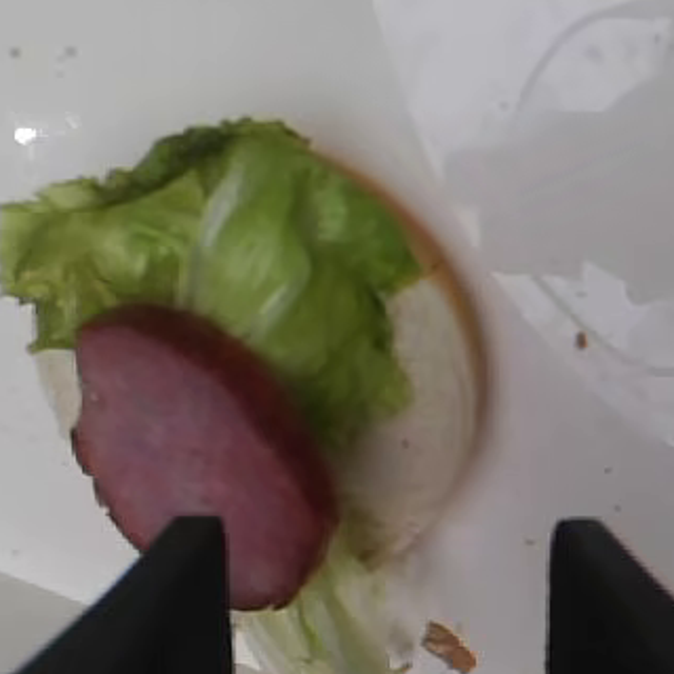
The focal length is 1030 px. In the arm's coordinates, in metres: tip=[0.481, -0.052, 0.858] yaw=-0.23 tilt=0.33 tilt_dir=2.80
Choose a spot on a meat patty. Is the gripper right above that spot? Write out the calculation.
Meat patty: at (186, 430)
Where the gripper would land: (530, 350)
Gap right in the image ≈ -0.051 m
Gap up in the image ≈ -0.007 m
Image right, in the arm's axes = (cos(yaw), sin(yaw)) = (cos(-0.23), sin(-0.23)) = (0.974, -0.228)
Image up, in the arm's axes = (-sin(yaw), cos(yaw)) = (0.228, 0.974)
Move = gap right · image right + gap up · image up = -0.051 · (0.974, -0.228) + (-0.007) · (0.228, 0.974) = (-0.051, 0.005) m
Goal = tip + move = (0.481, -0.052) + (-0.051, 0.005) = (0.430, -0.047) m
Length of the move = √((-0.051)² + 0.005²) = 0.051 m
Lined up (within 0.02 m)? 0.051 ≥ 0.02, so no
